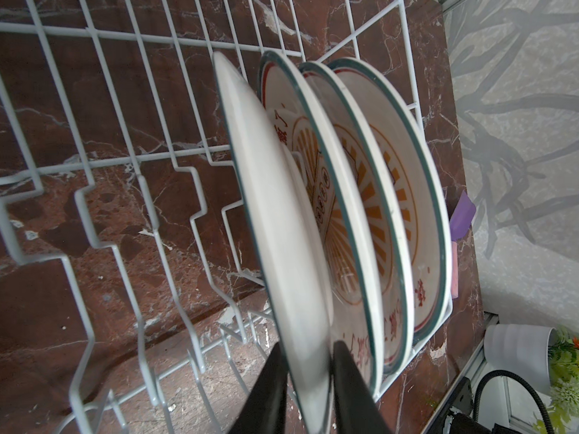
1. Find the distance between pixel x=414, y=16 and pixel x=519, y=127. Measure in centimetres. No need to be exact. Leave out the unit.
31
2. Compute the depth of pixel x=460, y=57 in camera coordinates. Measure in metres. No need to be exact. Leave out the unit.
0.53
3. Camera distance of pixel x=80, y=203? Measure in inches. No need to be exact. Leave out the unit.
7
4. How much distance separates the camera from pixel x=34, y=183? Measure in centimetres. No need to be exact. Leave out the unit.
18
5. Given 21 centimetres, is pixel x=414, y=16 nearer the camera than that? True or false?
false
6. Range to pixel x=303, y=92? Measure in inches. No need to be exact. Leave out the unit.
3
